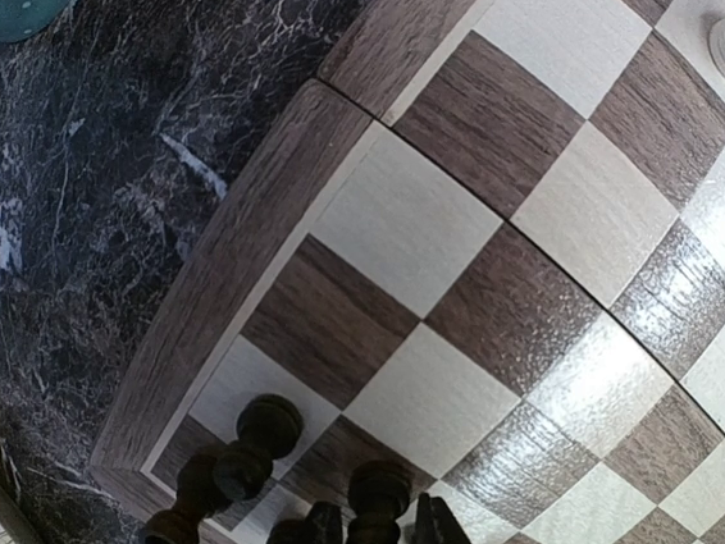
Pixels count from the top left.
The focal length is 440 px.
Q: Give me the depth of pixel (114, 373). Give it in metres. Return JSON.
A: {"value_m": 0.144}
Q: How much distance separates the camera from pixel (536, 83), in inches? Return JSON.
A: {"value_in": 3.2}
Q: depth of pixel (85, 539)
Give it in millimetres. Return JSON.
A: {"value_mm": 176}
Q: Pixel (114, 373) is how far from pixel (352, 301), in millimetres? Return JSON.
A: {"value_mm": 108}
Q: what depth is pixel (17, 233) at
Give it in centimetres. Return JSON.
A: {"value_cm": 13.9}
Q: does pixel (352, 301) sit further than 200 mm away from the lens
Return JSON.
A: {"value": false}
